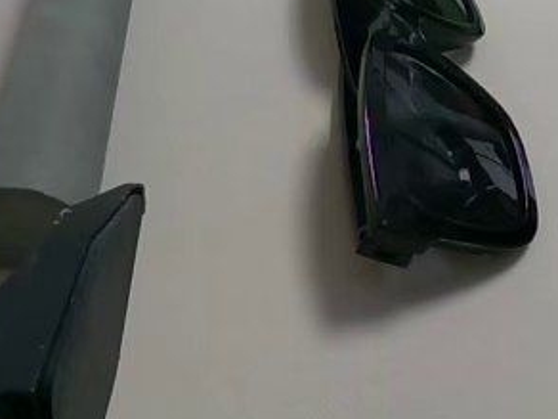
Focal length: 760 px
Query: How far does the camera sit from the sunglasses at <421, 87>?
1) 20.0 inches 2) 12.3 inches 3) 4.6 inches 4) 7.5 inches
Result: 4
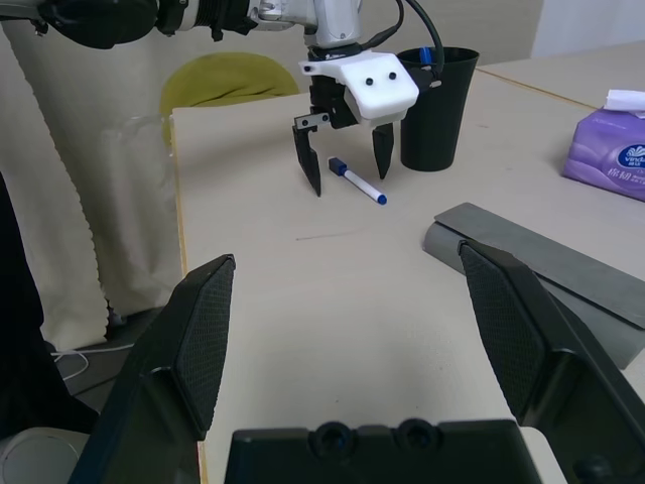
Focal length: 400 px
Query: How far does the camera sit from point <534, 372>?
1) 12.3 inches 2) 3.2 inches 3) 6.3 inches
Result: 2
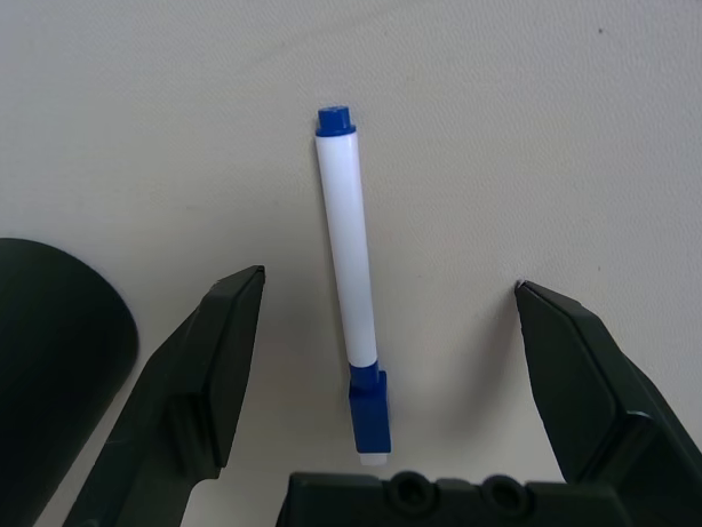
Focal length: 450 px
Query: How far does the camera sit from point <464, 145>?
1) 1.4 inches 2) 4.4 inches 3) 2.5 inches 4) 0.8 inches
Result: 2
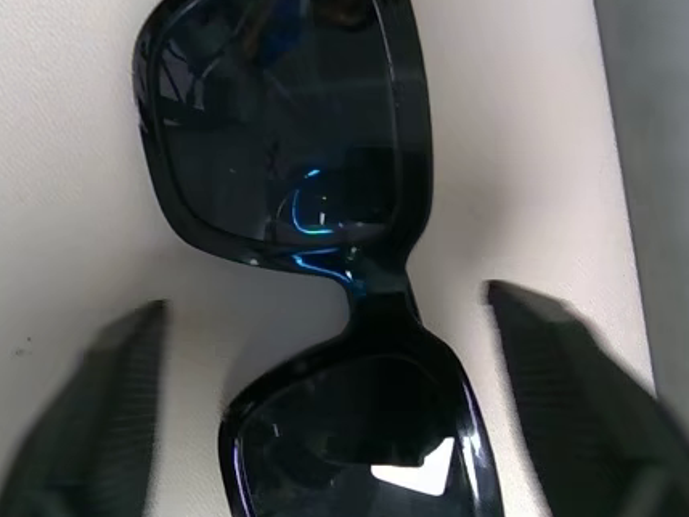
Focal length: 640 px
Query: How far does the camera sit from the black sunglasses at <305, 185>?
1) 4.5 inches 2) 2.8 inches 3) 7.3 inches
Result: 1
